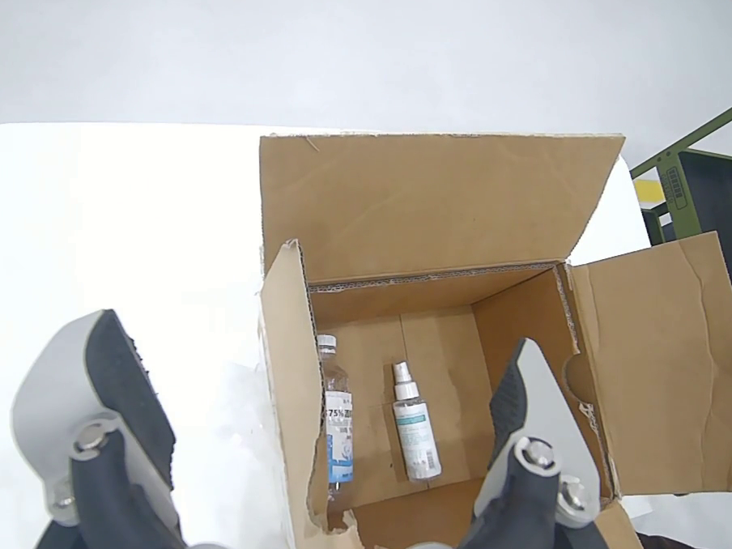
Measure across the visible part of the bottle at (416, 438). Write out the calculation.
Physical size ≈ 13.7 cm
Edge pixels: (399, 363), (426, 480)
Size in the image = √((426 − 399)² + (480 − 363)²) = 120 px
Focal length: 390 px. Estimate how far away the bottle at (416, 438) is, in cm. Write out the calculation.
Depth = focal length × physical size ÷ size in the image = 390 × 13.7 ÷ 120 = 44.5 cm
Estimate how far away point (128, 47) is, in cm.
118.4
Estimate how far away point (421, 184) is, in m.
0.282
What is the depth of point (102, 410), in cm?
8.5
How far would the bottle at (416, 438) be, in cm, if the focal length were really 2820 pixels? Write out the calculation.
Depth = focal length × physical size ÷ size in the image = 2820 × 13.7 ÷ 120 = 321.9 cm
